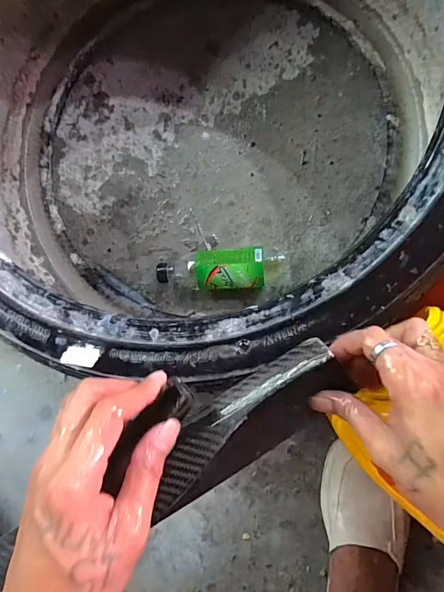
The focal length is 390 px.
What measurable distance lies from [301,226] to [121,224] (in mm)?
278

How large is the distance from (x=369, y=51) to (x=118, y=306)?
52.1 centimetres

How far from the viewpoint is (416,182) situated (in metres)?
0.32

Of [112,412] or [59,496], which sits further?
[112,412]

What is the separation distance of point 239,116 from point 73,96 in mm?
279

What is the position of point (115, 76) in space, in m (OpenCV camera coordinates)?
(-0.175, -0.359, 0.628)

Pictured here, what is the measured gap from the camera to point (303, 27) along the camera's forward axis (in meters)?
0.59

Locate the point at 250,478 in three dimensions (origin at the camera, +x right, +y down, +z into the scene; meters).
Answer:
(0.041, 0.265, 0.570)

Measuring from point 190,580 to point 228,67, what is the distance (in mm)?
775

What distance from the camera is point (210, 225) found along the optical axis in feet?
1.93

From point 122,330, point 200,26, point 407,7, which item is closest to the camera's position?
point 122,330

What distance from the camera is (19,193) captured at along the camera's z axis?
604 millimetres

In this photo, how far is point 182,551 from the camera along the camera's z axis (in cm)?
57.8

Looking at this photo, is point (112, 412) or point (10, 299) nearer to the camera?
point (112, 412)

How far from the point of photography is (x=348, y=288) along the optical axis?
1.023 feet

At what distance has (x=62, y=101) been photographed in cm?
61.4

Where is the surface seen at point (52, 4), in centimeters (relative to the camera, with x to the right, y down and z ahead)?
(-25.6, -44.1, 57.8)

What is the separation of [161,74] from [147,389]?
55.7cm

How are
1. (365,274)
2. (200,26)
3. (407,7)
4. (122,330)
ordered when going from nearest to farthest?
(365,274) → (122,330) → (407,7) → (200,26)

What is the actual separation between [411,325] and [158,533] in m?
0.51

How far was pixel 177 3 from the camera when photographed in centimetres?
59.1

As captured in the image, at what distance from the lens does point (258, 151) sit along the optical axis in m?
0.58
